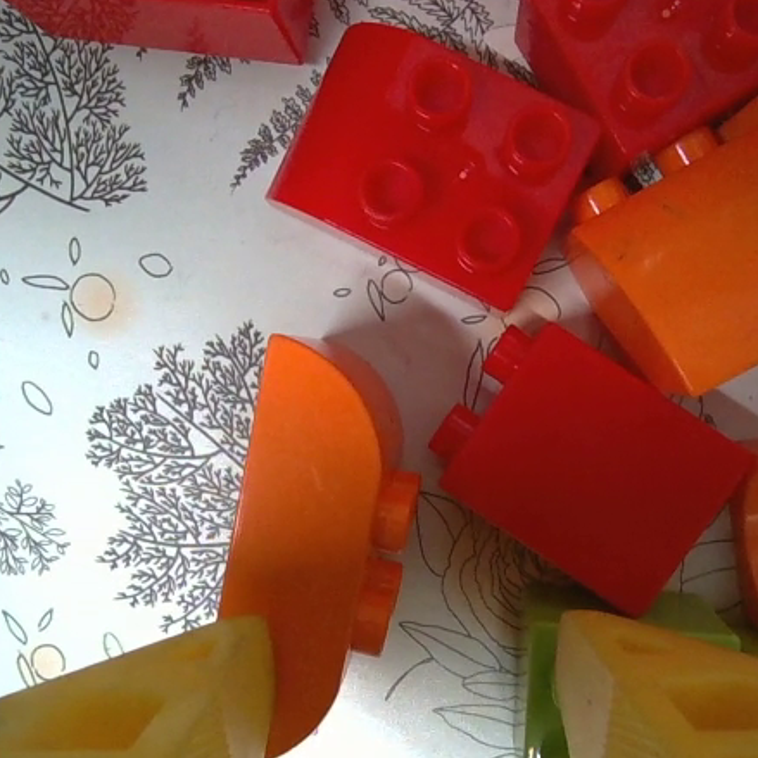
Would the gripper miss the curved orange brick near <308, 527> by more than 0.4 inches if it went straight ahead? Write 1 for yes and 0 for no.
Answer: 1
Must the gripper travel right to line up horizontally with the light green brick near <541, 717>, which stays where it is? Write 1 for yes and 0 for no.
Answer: 1
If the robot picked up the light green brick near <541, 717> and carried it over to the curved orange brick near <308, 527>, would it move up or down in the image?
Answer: Up
